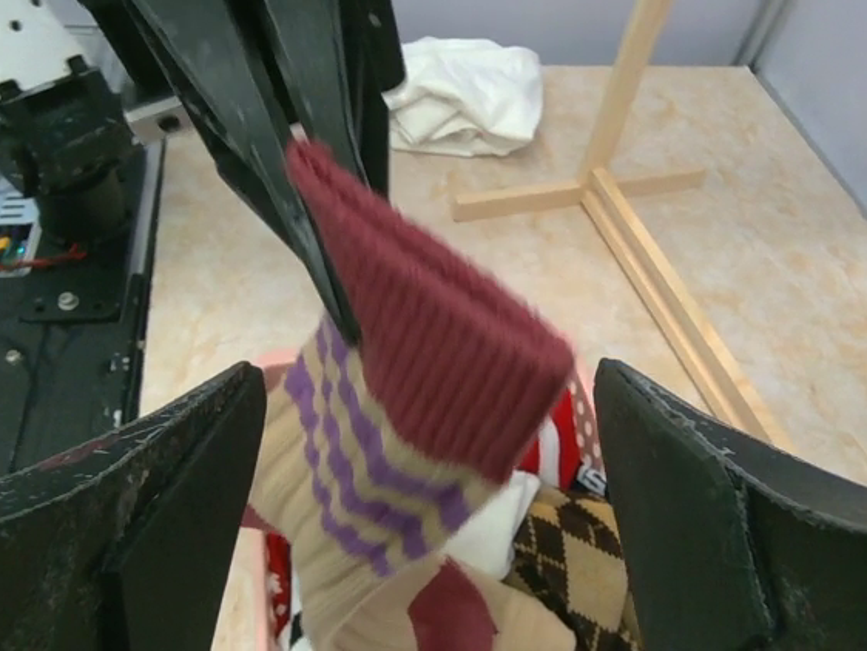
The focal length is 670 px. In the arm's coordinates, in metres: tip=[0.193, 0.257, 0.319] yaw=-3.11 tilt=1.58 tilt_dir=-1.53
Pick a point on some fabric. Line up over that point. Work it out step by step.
Fabric: pixel (568, 570)
Spot straight below the gripper: (430, 377)
Gap right in the image ≈ 0.102 m
Gap up in the image ≈ 0.032 m, ignoring height (the point only appears below the landing spot because of the viewpoint)
Image right, in the arm's axes = (cos(yaw), sin(yaw)) = (cos(-3.11), sin(-3.11)) = (-1.000, -0.032)
Image up, in the arm's axes = (-sin(yaw), cos(yaw)) = (0.032, -1.000)
Move = gap right · image right + gap up · image up = 0.102 · (-1.000, -0.032) + 0.032 · (0.032, -1.000) = (-0.101, -0.035) m
Goal = tip + move = (0.193, 0.257) + (-0.101, -0.035) = (0.092, 0.222) m
Distance to move = √((-0.101)² + (-0.035)²) = 0.107 m
Already lined up (within 0.02 m)? 0.107 ≥ 0.02, so no
